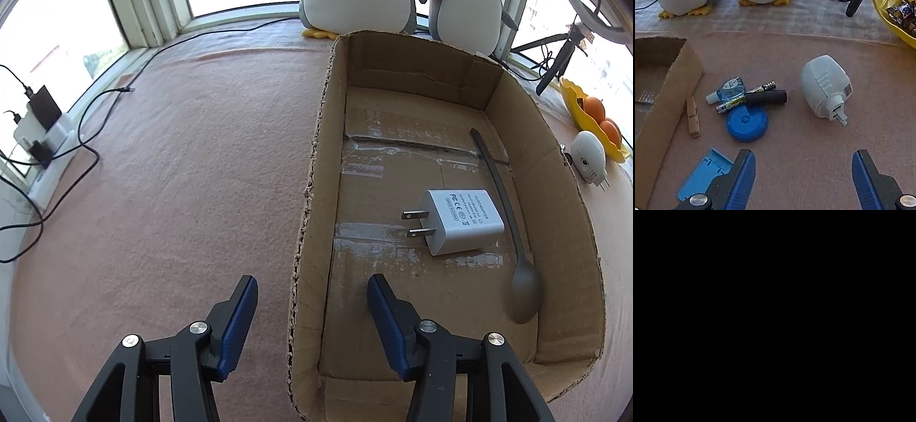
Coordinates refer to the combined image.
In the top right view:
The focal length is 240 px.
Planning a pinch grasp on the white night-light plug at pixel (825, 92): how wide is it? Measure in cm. 5.2 cm
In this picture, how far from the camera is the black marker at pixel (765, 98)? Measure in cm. 28.1 cm
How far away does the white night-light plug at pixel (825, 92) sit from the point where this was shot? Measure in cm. 24.5 cm
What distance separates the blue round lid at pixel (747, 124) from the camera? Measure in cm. 27.1 cm
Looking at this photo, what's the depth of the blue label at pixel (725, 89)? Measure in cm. 30.0 cm
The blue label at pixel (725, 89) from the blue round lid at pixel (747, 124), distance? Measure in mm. 62 mm
